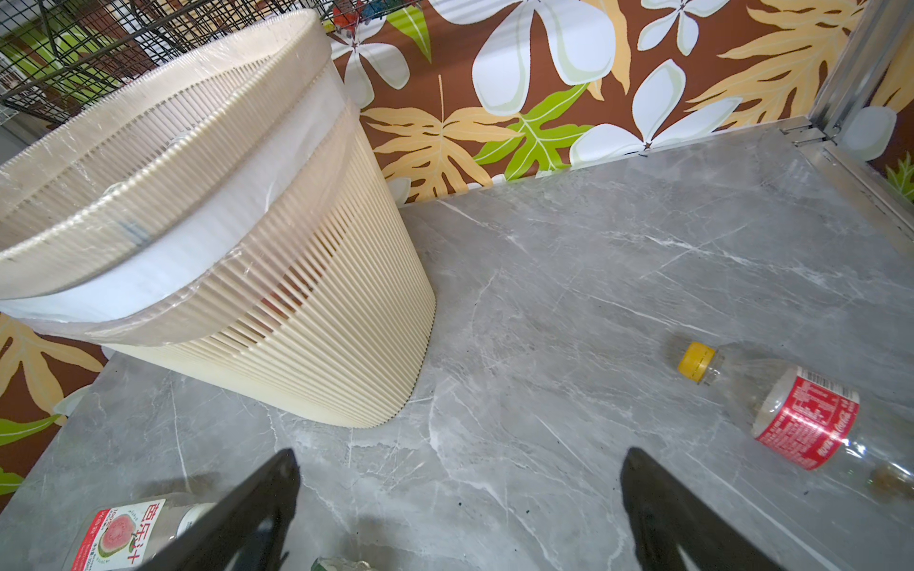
> To grab the red label located at 807,431, should the operator jog the gripper to the left or right, as seen in the camera image?
Right.
> To drag the red label located at 807,431 toward the middle of the image, which side of it do you hold, left or right?
Left.
